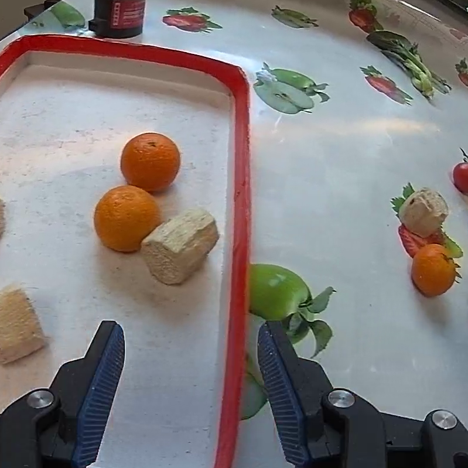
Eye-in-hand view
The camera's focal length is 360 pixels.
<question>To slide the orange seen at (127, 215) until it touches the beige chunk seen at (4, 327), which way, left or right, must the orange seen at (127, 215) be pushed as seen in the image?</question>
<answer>left</answer>
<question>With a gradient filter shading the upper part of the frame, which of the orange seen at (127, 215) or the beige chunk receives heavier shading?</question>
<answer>the orange</answer>
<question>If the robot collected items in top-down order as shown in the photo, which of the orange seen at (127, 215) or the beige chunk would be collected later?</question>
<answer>the beige chunk</answer>
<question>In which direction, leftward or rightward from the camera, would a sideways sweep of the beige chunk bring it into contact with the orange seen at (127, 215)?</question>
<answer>rightward</answer>
